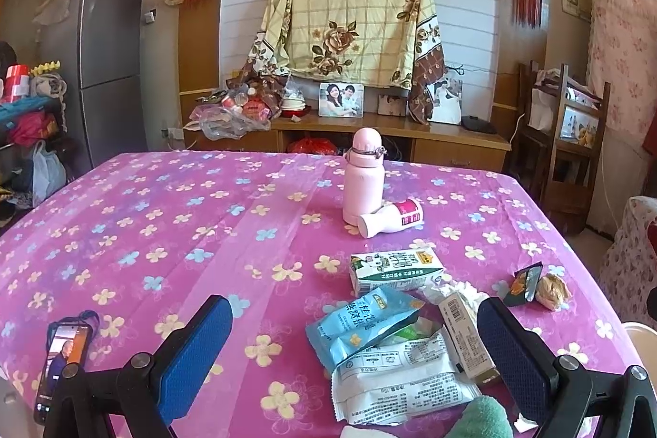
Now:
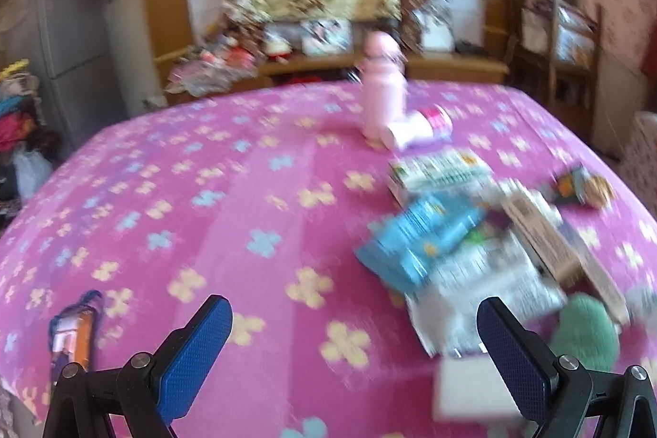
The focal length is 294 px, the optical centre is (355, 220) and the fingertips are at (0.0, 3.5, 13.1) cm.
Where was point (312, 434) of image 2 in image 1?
out of view
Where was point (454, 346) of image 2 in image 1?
[361, 419]
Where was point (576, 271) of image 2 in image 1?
[490, 372]
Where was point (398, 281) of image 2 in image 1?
[327, 360]
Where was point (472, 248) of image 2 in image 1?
[400, 341]
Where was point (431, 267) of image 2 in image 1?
[356, 354]
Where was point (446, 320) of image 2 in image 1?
[357, 398]
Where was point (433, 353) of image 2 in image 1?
[342, 421]
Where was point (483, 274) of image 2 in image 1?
[401, 365]
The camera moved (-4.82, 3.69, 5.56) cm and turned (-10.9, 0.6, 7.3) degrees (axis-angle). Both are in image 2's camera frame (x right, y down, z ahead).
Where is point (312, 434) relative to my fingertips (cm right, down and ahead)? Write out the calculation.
In image 1: out of view, so can't triangulate
Depth by eye ≈ 15.7 cm
Right of the camera ≈ -2.9 cm
Down from the camera ≈ 14.4 cm
Offset = (right, down, depth) − fingertips = (-2.9, 14.4, 15.7) − (0.0, 3.5, 13.1) = (-2.9, 10.9, 2.6) cm
Between the fingers? no
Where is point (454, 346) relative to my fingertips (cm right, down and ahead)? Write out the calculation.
In image 1: (361, 419)
Lens distortion: too large to triangulate
Depth by eye ≈ 18.5 cm
Right of the camera ≈ 7.0 cm
Down from the camera ≈ 8.9 cm
Offset = (right, down, depth) − fingertips = (7.0, 8.9, 18.5) − (0.0, 3.5, 13.1) = (7.0, 5.4, 5.4) cm
Between the fingers? no
